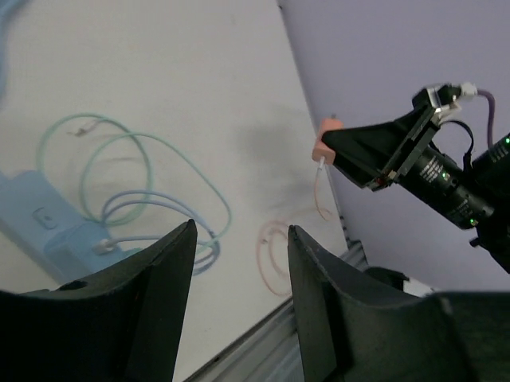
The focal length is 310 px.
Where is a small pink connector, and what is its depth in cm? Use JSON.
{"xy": [321, 151], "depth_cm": 40.6}
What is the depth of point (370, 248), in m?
0.835
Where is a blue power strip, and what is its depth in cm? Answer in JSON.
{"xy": [40, 220], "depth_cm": 24.2}
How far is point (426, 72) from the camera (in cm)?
70.0
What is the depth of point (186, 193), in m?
0.403
